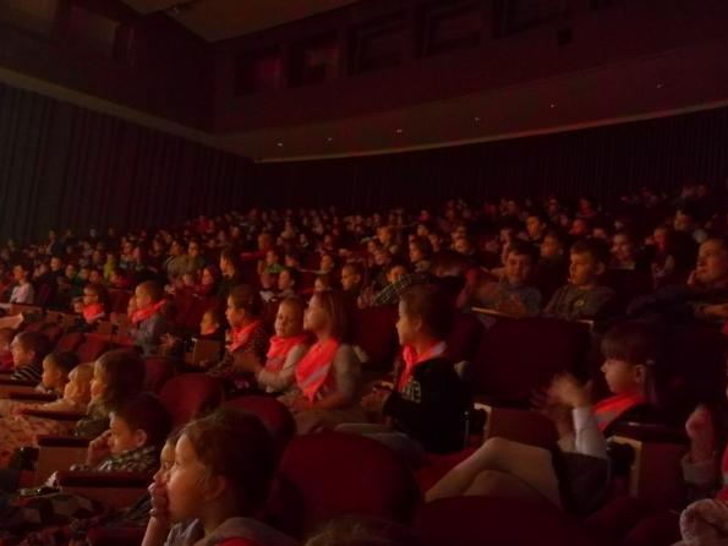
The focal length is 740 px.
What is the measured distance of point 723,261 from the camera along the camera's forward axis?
2.75m

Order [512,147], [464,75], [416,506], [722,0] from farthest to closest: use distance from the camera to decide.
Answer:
[512,147]
[464,75]
[722,0]
[416,506]

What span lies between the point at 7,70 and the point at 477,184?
18.0ft

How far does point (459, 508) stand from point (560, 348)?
1.35 meters

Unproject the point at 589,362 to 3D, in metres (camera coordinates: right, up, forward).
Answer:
(0.70, -0.28, 2.36)

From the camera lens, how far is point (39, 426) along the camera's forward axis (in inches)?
84.3

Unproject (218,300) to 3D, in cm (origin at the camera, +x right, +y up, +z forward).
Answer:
(-79, -15, 397)

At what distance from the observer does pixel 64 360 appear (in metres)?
2.72

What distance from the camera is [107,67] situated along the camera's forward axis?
871 cm

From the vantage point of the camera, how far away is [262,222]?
358 inches

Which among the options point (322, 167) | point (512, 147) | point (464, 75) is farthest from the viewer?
point (322, 167)

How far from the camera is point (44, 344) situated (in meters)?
3.09

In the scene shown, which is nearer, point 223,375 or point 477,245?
point 223,375

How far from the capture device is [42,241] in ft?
30.0

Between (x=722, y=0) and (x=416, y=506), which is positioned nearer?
(x=416, y=506)

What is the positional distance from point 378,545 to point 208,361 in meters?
2.53

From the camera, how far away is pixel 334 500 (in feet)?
3.72

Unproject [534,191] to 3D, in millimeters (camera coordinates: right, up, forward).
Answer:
(1924, 926, 8455)

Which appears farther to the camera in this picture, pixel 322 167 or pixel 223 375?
pixel 322 167

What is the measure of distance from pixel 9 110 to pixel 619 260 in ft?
25.4

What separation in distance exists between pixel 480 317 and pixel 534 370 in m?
0.75

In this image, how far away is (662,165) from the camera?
7.41m

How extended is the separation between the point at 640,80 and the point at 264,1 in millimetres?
4447
